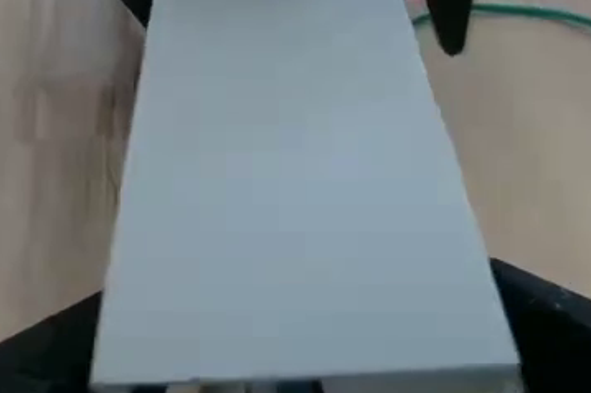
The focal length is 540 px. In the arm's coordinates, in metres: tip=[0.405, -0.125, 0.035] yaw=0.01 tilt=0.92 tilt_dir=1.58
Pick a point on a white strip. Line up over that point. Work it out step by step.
White strip: at (299, 265)
Spot straight below the gripper: (333, 284)
Gap right in the image ~ -0.008 m
Gap up in the image ~ -0.014 m, after correcting for the viewing angle (in raw pixels, the point is above the landing spot)
Image right, in the arm's axes = (cos(yaw), sin(yaw)) = (cos(0.01), sin(0.01)) = (1.000, 0.010)
Image up, in the arm's axes = (-sin(yaw), cos(yaw)) = (-0.010, 1.000)
Move = gap right * image right + gap up * image up = -0.008 * (1.000, 0.010) + (-0.014) * (-0.010, 1.000) = (-0.008, -0.014) m
Target = tip + move = (0.405, -0.125) + (-0.008, -0.014) = (0.397, -0.139) m
Distance to move = sqrt((-0.008)**2 + (-0.014)**2) = 0.016 m
Lined up before the move (within 0.02 m)? 0.016 < 0.02, so yes
